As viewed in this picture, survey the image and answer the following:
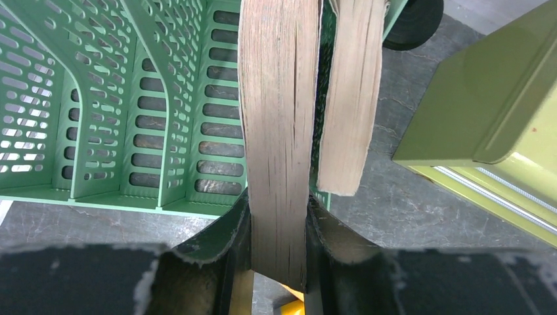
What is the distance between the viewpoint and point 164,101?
35.0 centimetres

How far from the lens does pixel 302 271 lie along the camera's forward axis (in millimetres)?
116

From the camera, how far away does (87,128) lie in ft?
0.887

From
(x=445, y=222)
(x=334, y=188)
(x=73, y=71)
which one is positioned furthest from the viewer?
(x=445, y=222)

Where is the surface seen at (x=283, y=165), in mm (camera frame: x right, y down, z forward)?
(0, 3, 108)

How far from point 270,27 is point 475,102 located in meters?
0.242

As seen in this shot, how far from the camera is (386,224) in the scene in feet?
1.212

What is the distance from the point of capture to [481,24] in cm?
38.2

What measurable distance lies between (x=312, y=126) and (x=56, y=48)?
0.772 feet

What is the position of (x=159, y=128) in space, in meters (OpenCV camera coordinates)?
(-0.153, -0.037, 0.350)

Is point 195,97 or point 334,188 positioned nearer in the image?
point 334,188

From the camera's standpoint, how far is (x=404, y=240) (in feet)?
1.217

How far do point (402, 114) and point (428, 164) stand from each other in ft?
0.328

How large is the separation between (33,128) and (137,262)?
375 millimetres

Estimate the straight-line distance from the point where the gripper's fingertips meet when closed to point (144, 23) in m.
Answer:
0.154

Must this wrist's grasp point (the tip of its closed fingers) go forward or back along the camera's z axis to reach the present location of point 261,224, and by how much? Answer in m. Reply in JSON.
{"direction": "back", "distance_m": 0.036}

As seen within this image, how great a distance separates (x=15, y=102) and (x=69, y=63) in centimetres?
9.9

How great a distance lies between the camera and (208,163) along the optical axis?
0.354m

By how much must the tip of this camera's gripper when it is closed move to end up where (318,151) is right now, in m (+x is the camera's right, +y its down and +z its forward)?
(0.020, -0.022, 0.001)

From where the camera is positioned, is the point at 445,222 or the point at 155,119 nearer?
the point at 155,119

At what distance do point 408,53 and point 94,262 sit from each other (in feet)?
1.373

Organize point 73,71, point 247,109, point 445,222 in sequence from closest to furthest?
1. point 247,109
2. point 73,71
3. point 445,222

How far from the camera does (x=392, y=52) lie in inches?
14.68

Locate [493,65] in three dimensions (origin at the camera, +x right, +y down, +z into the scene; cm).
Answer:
(19.3, -8.5, 25.7)

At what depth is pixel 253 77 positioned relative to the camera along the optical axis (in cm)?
10.0

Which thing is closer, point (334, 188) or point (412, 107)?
point (334, 188)

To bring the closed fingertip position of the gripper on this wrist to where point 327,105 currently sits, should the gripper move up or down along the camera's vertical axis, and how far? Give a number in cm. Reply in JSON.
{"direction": "up", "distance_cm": 4.5}
